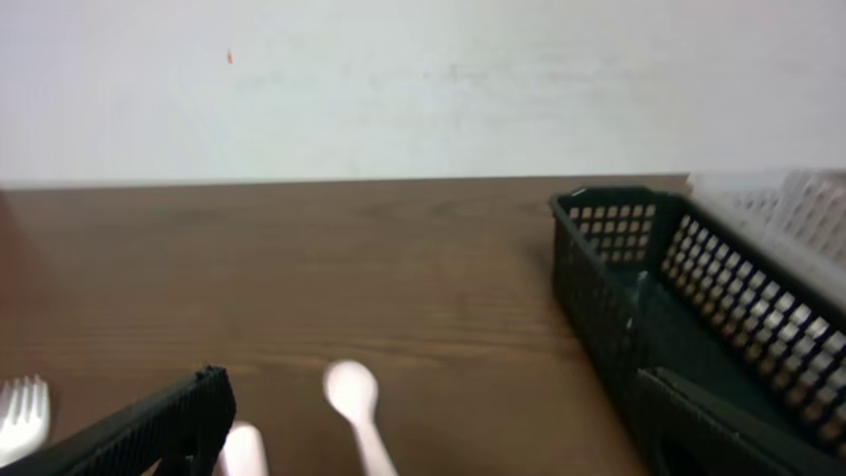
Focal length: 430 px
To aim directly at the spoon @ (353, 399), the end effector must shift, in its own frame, down.
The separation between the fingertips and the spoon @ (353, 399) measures 21.4 cm.
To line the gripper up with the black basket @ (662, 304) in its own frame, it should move 20.8 cm right and 14.6 cm down.
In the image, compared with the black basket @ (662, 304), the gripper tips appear lower.
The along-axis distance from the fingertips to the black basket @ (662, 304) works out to 24.3 cm.
